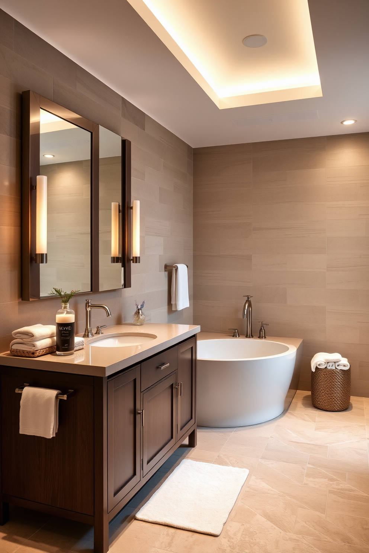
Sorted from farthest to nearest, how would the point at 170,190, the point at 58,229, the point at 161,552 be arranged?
the point at 170,190 → the point at 58,229 → the point at 161,552

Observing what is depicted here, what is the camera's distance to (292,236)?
168 inches

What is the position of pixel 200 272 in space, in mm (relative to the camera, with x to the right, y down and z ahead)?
(165, -37, 4598)

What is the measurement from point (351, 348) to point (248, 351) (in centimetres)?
95

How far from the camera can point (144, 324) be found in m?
3.03

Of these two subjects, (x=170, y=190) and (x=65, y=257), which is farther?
(x=170, y=190)

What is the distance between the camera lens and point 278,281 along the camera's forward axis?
14.2ft

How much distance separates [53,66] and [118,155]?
2.42 feet

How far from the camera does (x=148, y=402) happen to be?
7.45 feet

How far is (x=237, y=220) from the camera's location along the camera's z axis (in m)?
4.45

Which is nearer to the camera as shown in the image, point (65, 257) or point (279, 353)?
point (65, 257)

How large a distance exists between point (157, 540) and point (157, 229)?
2345 mm

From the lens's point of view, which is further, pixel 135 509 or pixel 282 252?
pixel 282 252

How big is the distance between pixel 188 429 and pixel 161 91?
2277 millimetres

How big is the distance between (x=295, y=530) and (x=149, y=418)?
2.84 ft

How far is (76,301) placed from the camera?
2.60 m

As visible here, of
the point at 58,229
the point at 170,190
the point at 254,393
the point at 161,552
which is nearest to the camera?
the point at 161,552

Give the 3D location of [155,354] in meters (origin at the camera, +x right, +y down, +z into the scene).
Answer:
(-0.15, 0.42, 2.35)

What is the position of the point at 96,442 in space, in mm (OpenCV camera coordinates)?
(-373, 702, 1854)

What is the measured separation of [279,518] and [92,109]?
2542 millimetres

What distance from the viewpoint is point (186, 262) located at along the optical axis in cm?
440

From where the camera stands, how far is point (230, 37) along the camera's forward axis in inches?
108

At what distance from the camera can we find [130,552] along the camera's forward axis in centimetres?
190
